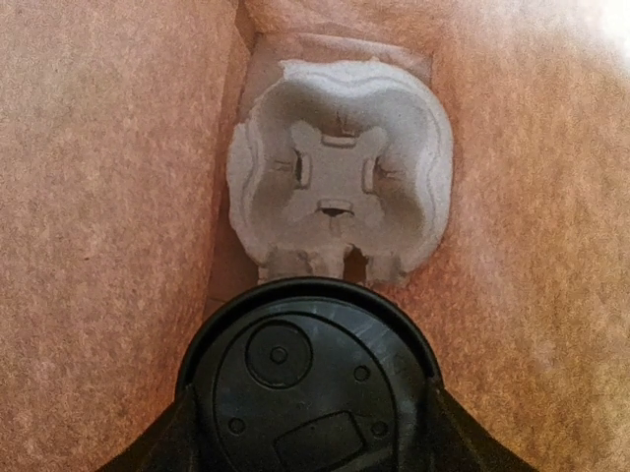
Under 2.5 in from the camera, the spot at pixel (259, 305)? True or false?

false

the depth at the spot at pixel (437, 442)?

3 in

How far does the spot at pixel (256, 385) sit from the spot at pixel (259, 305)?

1 in

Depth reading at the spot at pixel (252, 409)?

3 in

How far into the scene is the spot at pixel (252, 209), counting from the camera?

6 in

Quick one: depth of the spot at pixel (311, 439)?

3 in

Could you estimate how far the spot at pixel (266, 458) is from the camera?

3 in

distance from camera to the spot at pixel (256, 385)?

3 in

